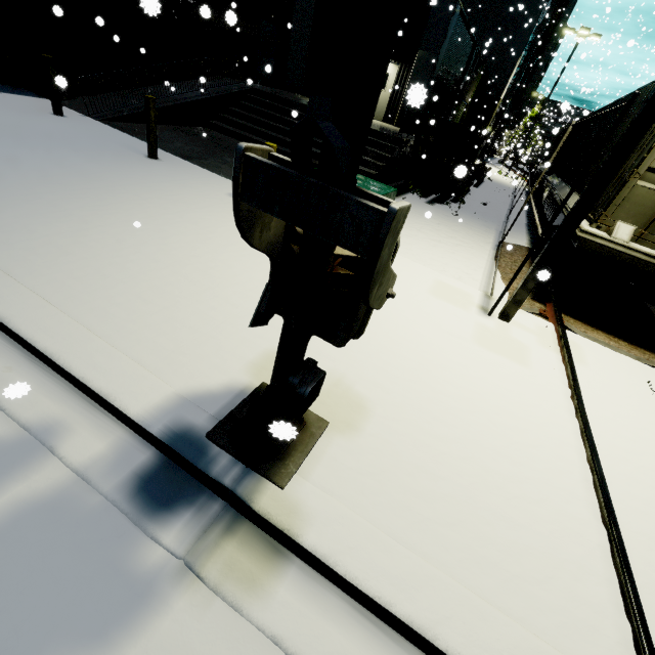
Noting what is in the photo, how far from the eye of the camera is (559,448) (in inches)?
128

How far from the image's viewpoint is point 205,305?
3635mm

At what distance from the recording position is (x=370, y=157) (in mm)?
11219

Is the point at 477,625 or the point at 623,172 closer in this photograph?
the point at 477,625

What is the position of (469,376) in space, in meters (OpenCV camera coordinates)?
(1.67, 0.57, 3.85)

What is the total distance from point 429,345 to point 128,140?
8615mm

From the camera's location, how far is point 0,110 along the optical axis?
24.0ft

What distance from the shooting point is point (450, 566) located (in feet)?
7.03

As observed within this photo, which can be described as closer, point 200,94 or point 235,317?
point 235,317

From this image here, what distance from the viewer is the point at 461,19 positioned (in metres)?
16.0

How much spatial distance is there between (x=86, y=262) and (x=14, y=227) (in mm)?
1111

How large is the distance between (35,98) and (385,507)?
12884 millimetres

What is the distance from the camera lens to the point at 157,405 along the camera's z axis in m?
2.48

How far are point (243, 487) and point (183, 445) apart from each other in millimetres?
525

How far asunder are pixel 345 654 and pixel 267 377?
1.94 meters

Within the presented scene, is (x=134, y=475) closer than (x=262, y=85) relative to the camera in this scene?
Yes

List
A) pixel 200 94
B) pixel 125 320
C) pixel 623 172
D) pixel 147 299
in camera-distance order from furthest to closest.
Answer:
pixel 200 94 > pixel 623 172 > pixel 147 299 > pixel 125 320

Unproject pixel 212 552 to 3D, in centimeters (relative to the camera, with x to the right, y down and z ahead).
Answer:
(-71, 139, 203)

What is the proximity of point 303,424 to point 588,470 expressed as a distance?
2804mm

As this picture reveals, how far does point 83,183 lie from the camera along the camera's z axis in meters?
5.36

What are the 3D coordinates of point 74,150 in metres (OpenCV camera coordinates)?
(-4.99, -3.48, 6.45)

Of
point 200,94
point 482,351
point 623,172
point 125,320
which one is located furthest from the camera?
point 200,94

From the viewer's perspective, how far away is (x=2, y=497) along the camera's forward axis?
204 cm
